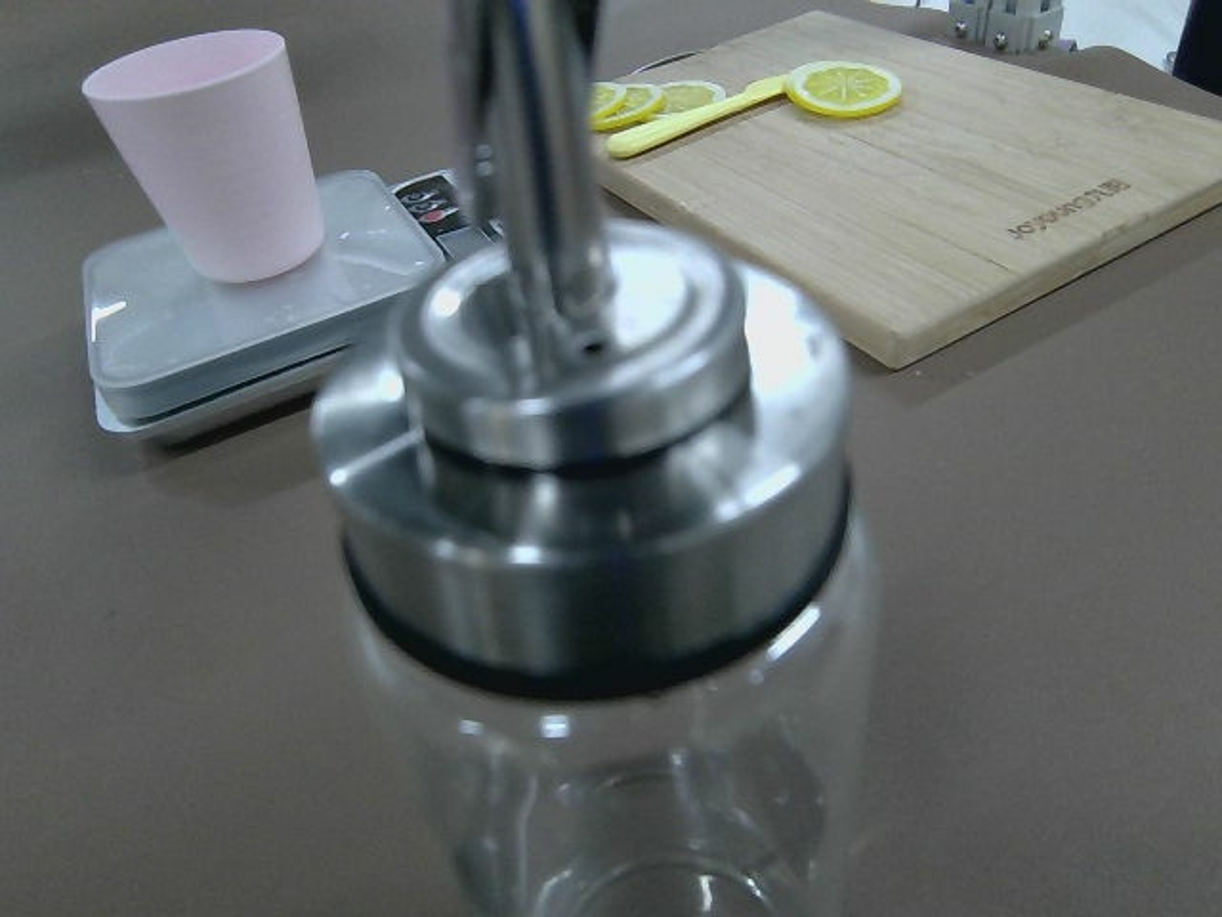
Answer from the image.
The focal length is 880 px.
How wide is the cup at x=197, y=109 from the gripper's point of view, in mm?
The span of the cup at x=197, y=109 from edge to edge is 64 millimeters.
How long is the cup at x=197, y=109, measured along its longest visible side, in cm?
Judging from the image, the cup at x=197, y=109 is about 10.2 centimeters long.
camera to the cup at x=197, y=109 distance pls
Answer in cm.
In camera coordinates, the cup at x=197, y=109 has a depth of 31.7 centimeters.
